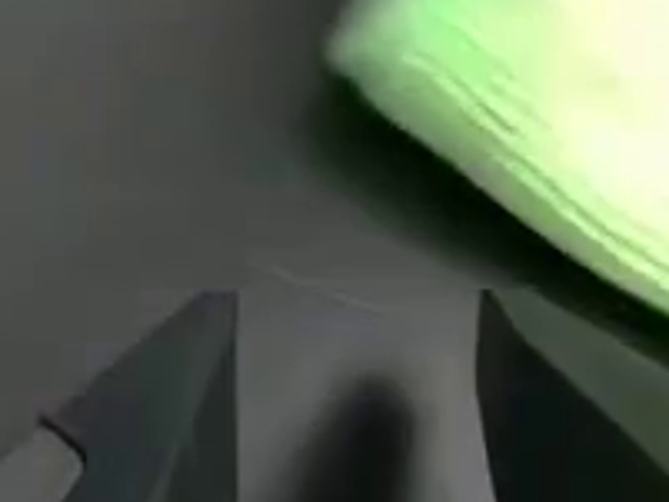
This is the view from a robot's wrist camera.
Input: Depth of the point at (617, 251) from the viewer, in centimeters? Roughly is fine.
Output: Somewhere near 13 cm.
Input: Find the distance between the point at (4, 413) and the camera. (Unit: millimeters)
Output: It's 106 mm away.
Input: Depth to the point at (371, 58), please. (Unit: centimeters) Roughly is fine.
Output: It's about 13 cm away.
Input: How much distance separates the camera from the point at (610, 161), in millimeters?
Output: 138 mm.
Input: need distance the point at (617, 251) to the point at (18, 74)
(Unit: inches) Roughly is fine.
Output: I'd say 3 in.
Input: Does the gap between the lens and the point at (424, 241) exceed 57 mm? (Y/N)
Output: Y.
